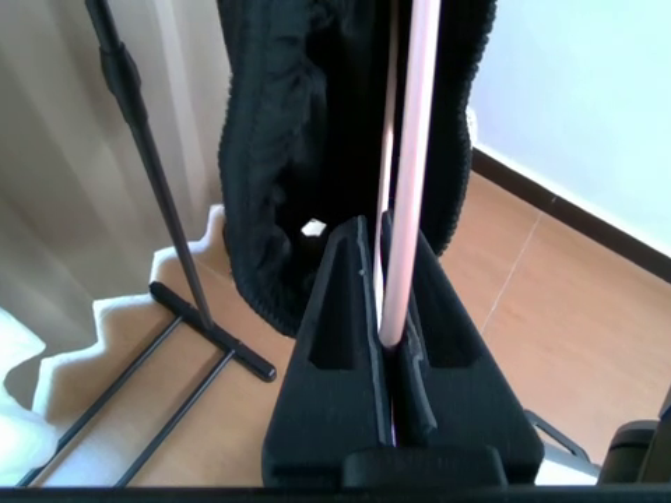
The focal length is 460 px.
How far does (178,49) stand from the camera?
0.81 meters

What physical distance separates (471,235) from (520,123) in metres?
0.35

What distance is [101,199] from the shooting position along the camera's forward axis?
86.2 cm

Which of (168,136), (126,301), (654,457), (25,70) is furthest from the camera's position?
(126,301)

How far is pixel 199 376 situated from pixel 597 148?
118.9 centimetres

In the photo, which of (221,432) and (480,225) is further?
(480,225)

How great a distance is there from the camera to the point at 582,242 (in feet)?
4.54

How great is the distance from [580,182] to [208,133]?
1.03 m

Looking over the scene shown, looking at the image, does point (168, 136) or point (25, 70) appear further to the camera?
point (168, 136)

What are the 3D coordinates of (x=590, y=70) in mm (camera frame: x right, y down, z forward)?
(614, -437, 1076)

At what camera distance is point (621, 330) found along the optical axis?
1236 mm

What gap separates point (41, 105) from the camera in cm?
64.2

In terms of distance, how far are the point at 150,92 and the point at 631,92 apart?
1061mm

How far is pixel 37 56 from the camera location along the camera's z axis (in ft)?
2.02

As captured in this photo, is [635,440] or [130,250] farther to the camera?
[130,250]

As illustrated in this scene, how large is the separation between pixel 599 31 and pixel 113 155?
3.541ft

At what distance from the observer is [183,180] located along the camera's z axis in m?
1.08

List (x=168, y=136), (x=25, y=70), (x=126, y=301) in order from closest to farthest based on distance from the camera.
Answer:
(x=25, y=70) < (x=168, y=136) < (x=126, y=301)

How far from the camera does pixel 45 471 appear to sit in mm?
977

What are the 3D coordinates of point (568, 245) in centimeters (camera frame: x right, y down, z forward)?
(71.2, -2.0, 137.5)

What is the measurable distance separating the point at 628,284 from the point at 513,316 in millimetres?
388

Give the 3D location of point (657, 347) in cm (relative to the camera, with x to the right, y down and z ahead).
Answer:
(87.8, 26.1, 121.4)

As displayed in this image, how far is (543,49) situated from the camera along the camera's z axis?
1.11 meters
